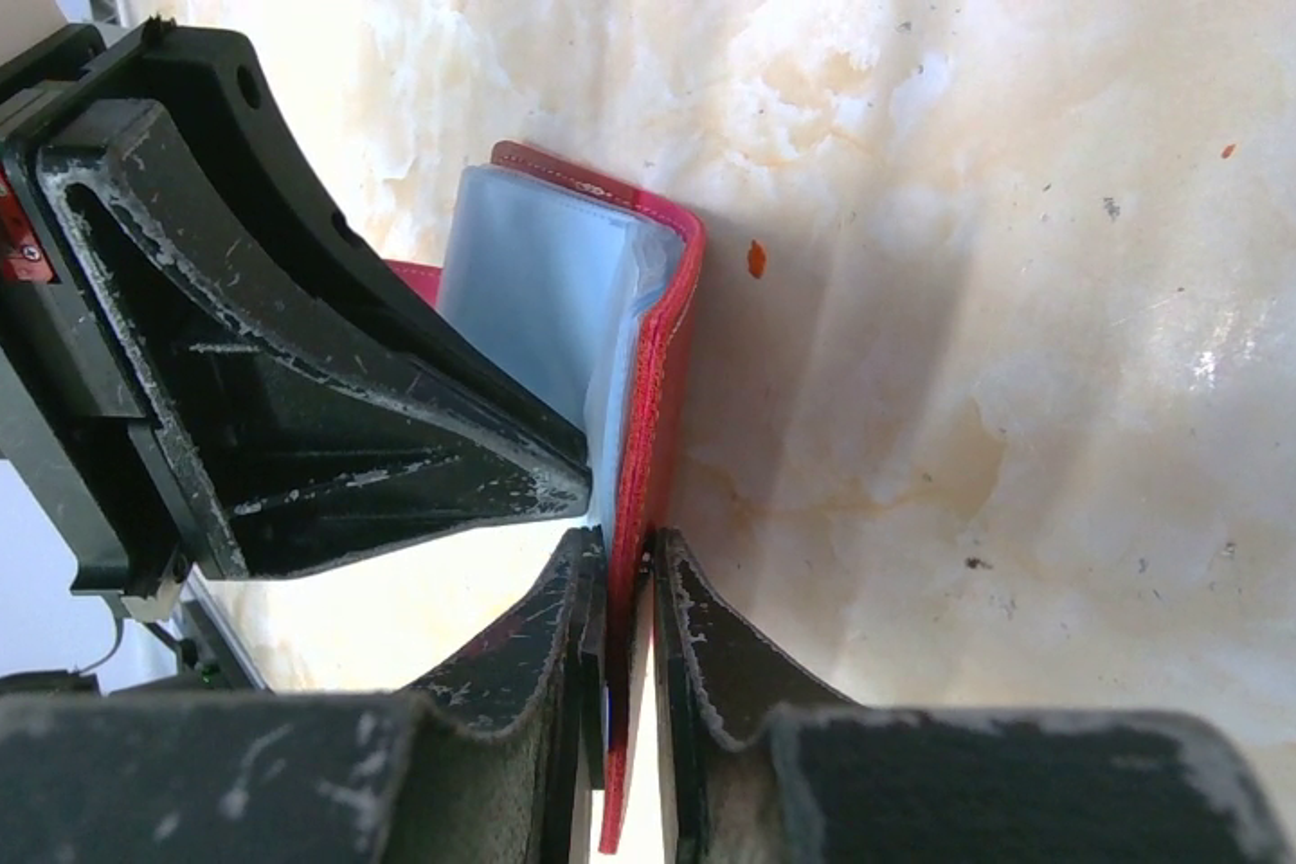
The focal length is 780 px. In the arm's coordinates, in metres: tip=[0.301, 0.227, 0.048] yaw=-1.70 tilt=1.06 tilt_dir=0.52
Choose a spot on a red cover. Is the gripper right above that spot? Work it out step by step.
Red cover: at (648, 458)
Spot straight below the gripper: (750, 519)
Gap right in the image ≈ 0.008 m, after correcting for the viewing angle (in raw pixels, the point is left of the landing spot)
Gap up in the image ≈ 0.017 m
Image right, in the arm's axes = (cos(yaw), sin(yaw)) = (cos(-1.70), sin(-1.70)) = (-0.129, -0.992)
Image up, in the arm's axes = (-sin(yaw), cos(yaw)) = (0.992, -0.129)
Move = gap right × image right + gap up × image up = 0.008 × (-0.129, -0.992) + 0.017 × (0.992, -0.129) = (0.016, -0.010) m
Target = tip + move = (0.301, 0.227) + (0.016, -0.010) = (0.317, 0.217) m
Distance to move = √(0.016² + (-0.010)²) = 0.019 m
Lined up (within 0.02 m)? 0.019 < 0.02, so yes
